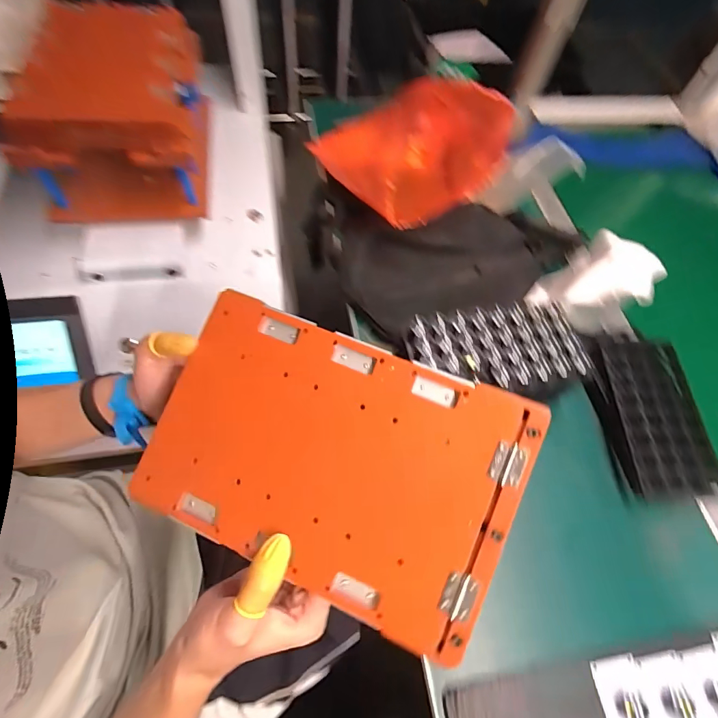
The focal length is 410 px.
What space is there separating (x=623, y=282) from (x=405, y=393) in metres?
0.353

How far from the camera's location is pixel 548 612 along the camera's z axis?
1.295 feet

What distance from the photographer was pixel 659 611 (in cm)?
40.4

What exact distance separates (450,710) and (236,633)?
22.9 cm

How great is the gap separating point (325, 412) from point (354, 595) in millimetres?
117

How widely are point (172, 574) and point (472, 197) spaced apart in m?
0.619

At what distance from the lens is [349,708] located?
617 mm

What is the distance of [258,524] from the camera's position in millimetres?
280

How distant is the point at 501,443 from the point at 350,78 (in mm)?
1965

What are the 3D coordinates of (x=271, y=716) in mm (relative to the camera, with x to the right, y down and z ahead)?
(-98, 402, 466)

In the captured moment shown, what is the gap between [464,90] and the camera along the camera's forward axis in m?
0.515

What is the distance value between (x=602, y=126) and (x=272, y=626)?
1017 mm

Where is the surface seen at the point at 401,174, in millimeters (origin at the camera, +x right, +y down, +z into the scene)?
(63, -274, 615)

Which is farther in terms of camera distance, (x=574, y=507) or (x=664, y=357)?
(x=664, y=357)

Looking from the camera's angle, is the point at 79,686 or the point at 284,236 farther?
the point at 284,236

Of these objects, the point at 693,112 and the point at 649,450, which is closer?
the point at 649,450

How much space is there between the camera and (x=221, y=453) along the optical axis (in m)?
0.296

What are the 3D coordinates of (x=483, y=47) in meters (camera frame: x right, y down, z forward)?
(0.348, -0.871, 1.152)

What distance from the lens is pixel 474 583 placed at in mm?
246

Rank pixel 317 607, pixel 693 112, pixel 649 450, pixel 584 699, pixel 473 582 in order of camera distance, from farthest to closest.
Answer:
1. pixel 693 112
2. pixel 649 450
3. pixel 584 699
4. pixel 317 607
5. pixel 473 582

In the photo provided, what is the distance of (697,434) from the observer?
1.507ft

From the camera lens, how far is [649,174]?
824 millimetres

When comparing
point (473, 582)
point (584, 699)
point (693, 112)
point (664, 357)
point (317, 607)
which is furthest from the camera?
point (693, 112)
